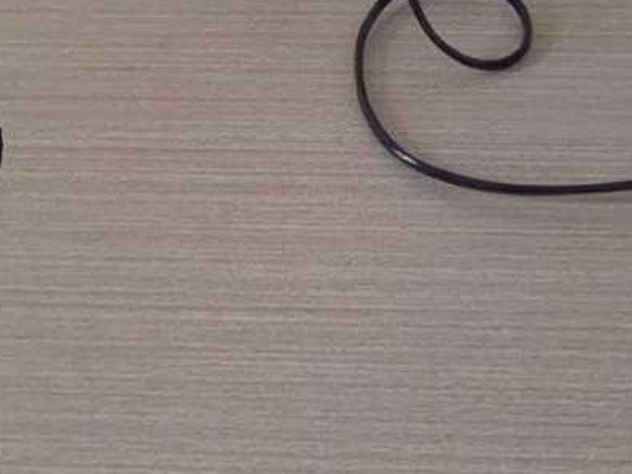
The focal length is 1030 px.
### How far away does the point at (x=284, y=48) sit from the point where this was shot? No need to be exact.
around 42 centimetres

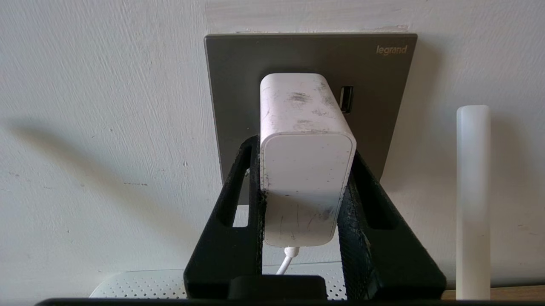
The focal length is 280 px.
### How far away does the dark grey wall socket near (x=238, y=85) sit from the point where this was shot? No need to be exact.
around 12 centimetres

